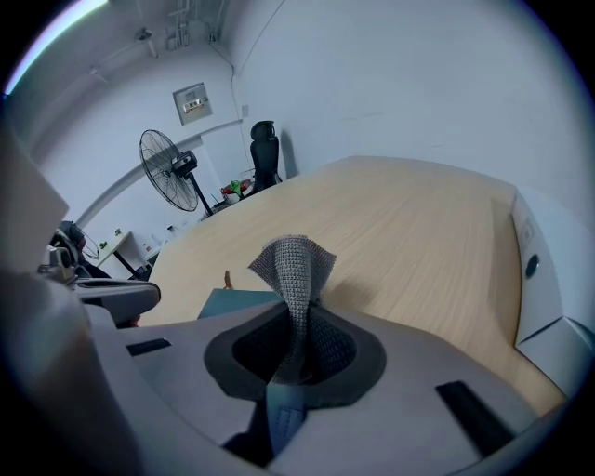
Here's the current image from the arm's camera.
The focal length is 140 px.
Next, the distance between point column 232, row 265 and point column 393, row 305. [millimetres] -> I'd say 225 millimetres.
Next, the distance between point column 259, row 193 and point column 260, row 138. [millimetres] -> I'd say 879 millimetres.
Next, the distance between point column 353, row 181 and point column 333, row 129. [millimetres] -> I'd say 687 millimetres.
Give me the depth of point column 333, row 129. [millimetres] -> 800 millimetres or so.
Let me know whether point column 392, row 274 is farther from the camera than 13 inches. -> No.
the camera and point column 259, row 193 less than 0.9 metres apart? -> Yes.
